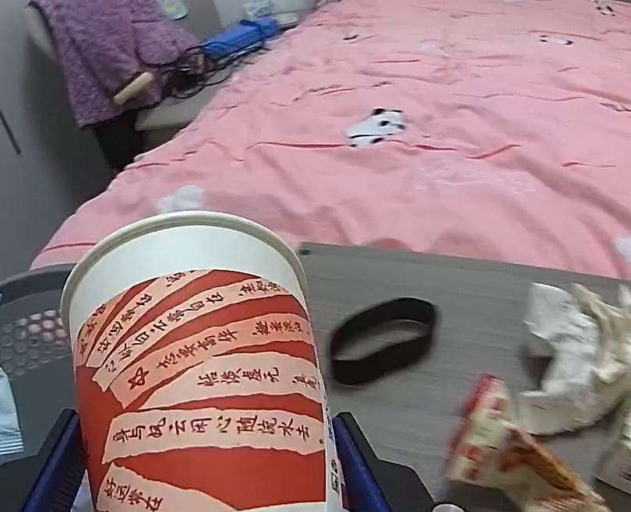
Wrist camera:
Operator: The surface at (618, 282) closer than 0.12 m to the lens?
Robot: no
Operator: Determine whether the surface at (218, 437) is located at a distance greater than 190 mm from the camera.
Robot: no
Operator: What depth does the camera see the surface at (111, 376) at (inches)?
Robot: about 3.4 in
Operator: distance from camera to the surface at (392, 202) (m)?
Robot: about 0.542 m
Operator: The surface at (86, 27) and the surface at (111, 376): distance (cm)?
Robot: about 129.6 cm
